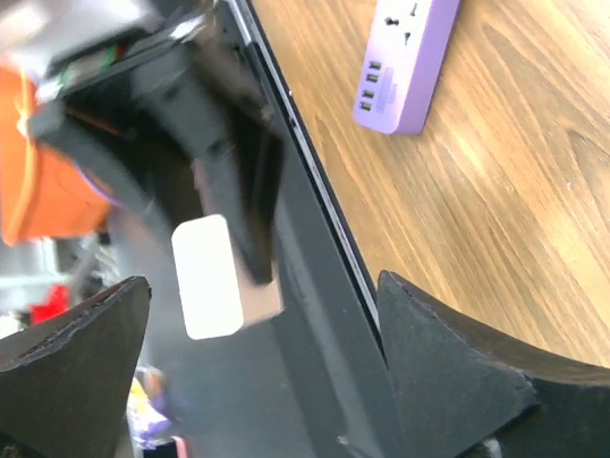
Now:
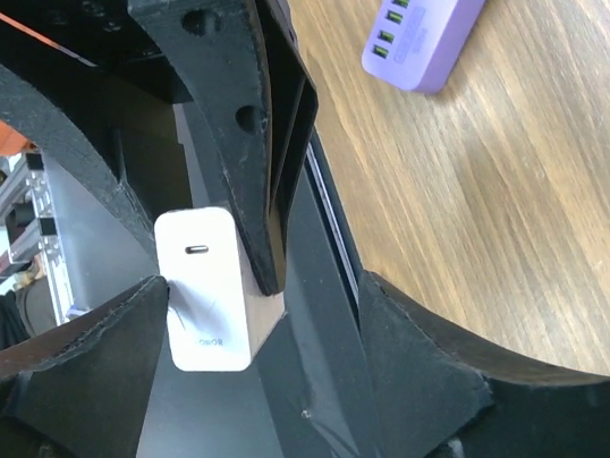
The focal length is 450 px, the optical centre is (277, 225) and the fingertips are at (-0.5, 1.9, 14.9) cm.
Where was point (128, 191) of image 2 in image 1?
[157, 207]
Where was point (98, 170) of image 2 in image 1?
[136, 194]
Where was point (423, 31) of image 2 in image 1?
[394, 85]
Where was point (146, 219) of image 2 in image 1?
[170, 227]
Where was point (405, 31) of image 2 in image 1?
[381, 87]
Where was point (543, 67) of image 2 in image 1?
[498, 100]
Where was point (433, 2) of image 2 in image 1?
[399, 62]
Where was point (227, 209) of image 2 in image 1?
[221, 216]
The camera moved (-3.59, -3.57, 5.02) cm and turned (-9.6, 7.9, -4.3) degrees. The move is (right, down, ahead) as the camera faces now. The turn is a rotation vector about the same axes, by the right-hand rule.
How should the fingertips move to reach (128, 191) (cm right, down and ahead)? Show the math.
Match in image 1: (157, 207)
Lens distortion: small
Without the rotation = (157, 207) rotated by (9.6, -7.9, 4.3) degrees = (89, 115)
Shift in y = 115 - 191 = -76 px
Pixels from centre = 115 - 225 = -110 px
Depth = (focal length * move down - pixels from centre * move ahead) / shift = (450 * (-3.57) - (-110) * 5.02) / (-76) = (-1606.5 - (-552.2)) / (-76) = -1054.3 / (-76) = 13.9 cm
Right of the camera = (x - centre x) * depth / focal length = (128 - 277) * 13.9 / 450 = -4.6 cm
Down from the camera = (y - centre y) * depth / focal length = (191 - 225) * 13.9 / 450 = -1.1 cm
From the fingertips = (right, down, depth) - fingertips = (-4.6, -1.1, 13.9) - (-0.5, 1.9, 14.9) = (-4.1, -3.0, -1.0) cm
Is that point where the fingertips would close? no
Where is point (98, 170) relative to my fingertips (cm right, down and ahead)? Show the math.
Match in image 1: (136, 194)
Lens distortion: small
Without the rotation = (136, 194) rotated by (9.6, -7.9, 4.3) degrees = (65, 99)
Shift in y = 99 - 170 = -71 px
Pixels from centre = 99 - 225 = -126 px
Depth = (focal length * move down - pixels from centre * move ahead) / shift = (450 * (-3.57) - (-126) * 5.02) / (-71) = (-1606.5 - (-632.52)) / (-71) = -973.98 / (-71) = 13.7 cm
Right of the camera = (x - centre x) * depth / focal length = (98 - 277) * 13.7 / 450 = -5.4 cm
Down from the camera = (y - centre y) * depth / focal length = (170 - 225) * 13.7 / 450 = -1.7 cm
From the fingertips = (right, down, depth) - fingertips = (-5.4, -1.7, 13.7) - (-0.5, 1.9, 14.9) = (-4.9, -3.6, -1.2) cm
Is that point where the fingertips would close? no
